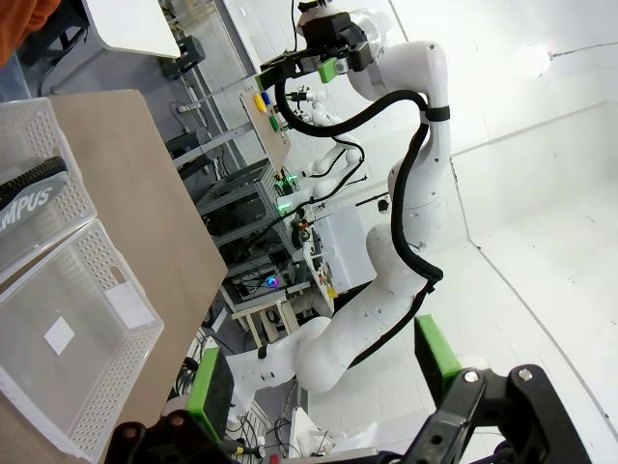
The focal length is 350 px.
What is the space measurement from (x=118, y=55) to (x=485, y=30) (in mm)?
3732

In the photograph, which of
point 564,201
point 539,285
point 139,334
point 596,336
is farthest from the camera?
point 564,201

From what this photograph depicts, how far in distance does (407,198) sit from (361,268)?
1896 millimetres

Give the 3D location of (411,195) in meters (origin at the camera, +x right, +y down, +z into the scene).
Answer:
(0.189, -0.078, 0.638)

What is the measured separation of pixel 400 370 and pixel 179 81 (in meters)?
3.643

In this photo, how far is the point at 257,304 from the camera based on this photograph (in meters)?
2.754

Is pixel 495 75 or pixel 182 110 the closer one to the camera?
pixel 182 110

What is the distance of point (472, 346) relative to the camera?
9.255 feet

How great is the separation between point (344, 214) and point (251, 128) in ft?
2.893

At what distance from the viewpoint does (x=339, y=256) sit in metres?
2.528

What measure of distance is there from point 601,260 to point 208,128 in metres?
4.396

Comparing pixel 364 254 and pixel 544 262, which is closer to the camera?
pixel 364 254

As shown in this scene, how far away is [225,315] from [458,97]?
332.6cm

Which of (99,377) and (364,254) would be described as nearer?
(99,377)

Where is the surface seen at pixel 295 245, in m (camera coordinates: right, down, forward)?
(-0.114, 0.057, 2.681)

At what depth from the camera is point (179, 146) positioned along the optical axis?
244.6 cm

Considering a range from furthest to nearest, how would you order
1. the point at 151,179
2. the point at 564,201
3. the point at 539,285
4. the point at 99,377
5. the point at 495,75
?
the point at 564,201 > the point at 495,75 > the point at 539,285 > the point at 151,179 > the point at 99,377

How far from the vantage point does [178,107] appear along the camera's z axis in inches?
119.46

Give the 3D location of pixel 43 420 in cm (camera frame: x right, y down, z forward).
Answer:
(-28.8, 19.8, 26.0)

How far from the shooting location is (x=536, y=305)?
9.143 ft

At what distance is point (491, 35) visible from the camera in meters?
3.144

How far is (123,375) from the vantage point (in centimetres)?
43.9

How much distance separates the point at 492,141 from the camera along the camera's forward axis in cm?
367.2
